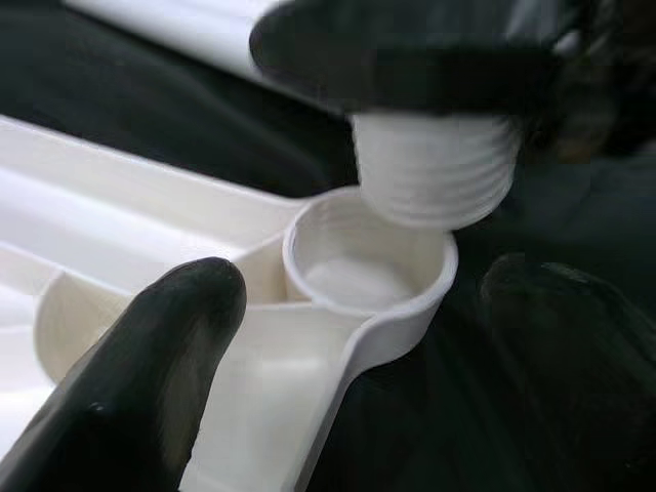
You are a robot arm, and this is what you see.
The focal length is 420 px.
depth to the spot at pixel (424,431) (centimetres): 12
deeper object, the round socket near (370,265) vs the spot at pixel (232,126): spot at pixel (232,126)
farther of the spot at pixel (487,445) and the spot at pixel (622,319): spot at pixel (487,445)
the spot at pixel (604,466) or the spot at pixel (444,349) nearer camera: spot at pixel (604,466)
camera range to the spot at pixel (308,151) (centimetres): 21
